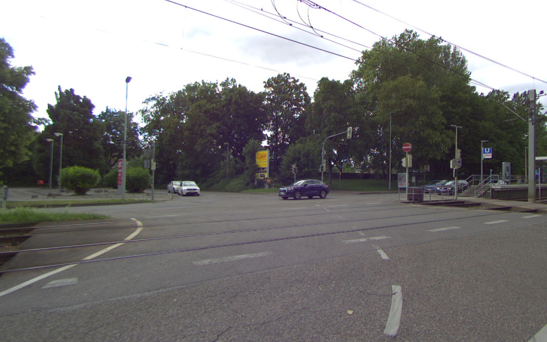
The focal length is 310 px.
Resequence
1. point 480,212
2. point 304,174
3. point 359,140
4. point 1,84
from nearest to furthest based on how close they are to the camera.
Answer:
point 480,212 → point 1,84 → point 304,174 → point 359,140

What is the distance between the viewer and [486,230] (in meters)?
8.05

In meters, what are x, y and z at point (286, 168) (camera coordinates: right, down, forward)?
(1.61, -0.27, 37.48)

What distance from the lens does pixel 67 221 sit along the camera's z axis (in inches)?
335

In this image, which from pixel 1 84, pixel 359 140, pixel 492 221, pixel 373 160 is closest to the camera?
pixel 492 221

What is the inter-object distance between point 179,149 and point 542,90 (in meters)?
42.8

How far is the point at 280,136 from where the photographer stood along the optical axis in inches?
2019

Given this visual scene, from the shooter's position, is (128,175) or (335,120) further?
(335,120)

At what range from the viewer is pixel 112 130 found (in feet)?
215

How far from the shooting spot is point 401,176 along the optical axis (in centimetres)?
4268

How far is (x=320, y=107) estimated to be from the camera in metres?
43.4

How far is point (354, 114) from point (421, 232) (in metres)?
34.6

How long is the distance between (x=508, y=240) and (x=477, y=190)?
74.8 ft

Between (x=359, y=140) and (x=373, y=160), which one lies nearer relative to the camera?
(x=359, y=140)

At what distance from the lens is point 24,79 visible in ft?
59.8

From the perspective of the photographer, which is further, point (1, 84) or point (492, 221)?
point (1, 84)

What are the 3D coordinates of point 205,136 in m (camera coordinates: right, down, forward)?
(-9.80, -4.80, 45.45)

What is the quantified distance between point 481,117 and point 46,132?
62.4 metres

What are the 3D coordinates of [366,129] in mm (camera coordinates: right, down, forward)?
(12330, -5286, 41300)

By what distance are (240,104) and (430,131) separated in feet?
88.3

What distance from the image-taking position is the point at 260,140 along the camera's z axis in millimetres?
47265

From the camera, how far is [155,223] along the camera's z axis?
27.4 feet

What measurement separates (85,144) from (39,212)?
4036 cm
